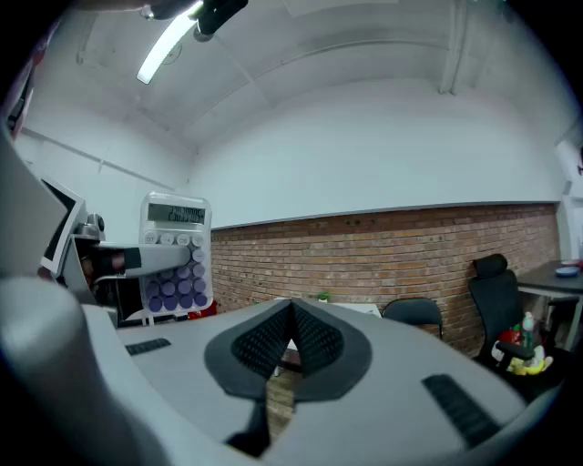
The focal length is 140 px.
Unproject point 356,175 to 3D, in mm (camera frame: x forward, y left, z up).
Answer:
(920, -478, 419)

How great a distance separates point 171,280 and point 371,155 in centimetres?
125.9

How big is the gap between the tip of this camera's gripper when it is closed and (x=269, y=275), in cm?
118.9

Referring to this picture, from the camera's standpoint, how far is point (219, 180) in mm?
1585

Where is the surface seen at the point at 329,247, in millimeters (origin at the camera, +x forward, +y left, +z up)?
(1056, -295, -120)

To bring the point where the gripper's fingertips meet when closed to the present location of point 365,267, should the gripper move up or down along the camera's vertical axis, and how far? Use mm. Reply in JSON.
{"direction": "down", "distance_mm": 205}

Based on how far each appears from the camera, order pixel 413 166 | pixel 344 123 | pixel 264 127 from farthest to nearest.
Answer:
pixel 264 127, pixel 344 123, pixel 413 166

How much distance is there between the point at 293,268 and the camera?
1.142m

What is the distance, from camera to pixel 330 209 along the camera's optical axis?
0.960m

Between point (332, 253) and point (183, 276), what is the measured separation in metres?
1.005

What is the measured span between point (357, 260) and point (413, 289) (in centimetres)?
46.9

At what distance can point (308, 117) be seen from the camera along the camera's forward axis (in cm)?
120.0

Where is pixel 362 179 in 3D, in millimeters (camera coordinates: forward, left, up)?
(899, -509, 378)

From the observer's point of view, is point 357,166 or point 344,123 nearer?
point 357,166

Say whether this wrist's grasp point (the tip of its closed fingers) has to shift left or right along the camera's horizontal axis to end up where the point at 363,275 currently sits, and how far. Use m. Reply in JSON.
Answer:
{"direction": "right", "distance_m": 0.532}

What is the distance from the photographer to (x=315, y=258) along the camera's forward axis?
1.083m

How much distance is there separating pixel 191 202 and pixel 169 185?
2.607 m

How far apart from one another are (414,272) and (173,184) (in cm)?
324.6

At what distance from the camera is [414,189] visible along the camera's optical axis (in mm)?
734

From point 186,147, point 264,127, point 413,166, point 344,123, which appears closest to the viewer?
point 413,166

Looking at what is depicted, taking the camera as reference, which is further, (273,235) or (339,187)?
(273,235)

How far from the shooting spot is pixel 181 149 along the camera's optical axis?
75.60 inches

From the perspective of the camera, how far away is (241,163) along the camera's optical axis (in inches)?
57.60

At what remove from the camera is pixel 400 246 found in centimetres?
84.0

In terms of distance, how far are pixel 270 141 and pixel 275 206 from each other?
0.802 metres

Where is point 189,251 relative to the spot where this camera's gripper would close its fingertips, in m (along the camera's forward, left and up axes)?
(0.046, 0.124, 0.028)

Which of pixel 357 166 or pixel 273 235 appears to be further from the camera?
pixel 273 235
